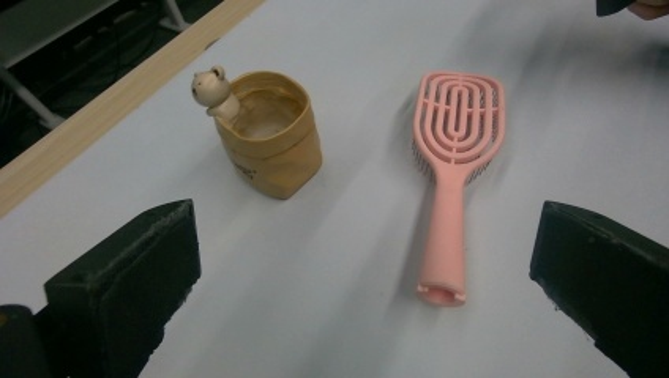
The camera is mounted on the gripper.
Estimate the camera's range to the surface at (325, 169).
approx. 12.3 inches

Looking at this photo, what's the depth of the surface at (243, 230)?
approx. 11.2 inches

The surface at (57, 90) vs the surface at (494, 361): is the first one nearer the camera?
no

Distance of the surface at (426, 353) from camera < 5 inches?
no

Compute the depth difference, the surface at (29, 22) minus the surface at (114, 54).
approx. -14.0 inches

